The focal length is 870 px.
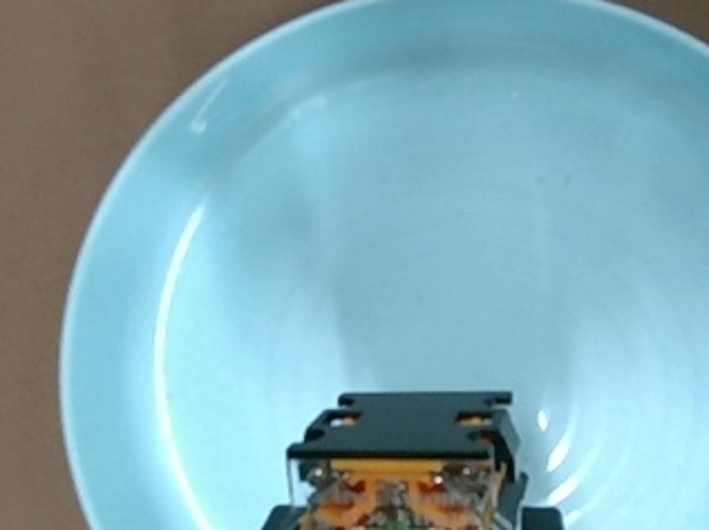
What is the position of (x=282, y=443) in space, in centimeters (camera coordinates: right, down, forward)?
(-1.6, 4.3, 21.1)

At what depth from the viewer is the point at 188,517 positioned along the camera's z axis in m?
0.218

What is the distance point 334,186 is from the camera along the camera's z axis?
0.195 meters

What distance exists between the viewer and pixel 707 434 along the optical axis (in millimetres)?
189

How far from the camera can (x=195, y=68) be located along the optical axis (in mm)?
206

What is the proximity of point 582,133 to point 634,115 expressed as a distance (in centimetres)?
1.1

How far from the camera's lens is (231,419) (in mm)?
212

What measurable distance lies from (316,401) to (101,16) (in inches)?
4.03

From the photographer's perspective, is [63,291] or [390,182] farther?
[63,291]

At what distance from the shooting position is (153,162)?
7.56 inches

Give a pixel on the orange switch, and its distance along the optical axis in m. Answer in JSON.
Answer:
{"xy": [408, 522], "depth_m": 0.129}

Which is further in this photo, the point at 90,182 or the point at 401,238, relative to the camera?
the point at 90,182

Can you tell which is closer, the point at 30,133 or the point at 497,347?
the point at 497,347

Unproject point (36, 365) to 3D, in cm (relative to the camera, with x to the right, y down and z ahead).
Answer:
(-7.9, 2.5, 23.1)

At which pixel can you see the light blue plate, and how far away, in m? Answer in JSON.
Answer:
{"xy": [484, 229], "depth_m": 0.191}

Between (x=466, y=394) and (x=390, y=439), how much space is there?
0.081 feet

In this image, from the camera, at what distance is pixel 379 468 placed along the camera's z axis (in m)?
0.130

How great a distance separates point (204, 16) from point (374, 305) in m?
0.076

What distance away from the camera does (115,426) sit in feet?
0.698
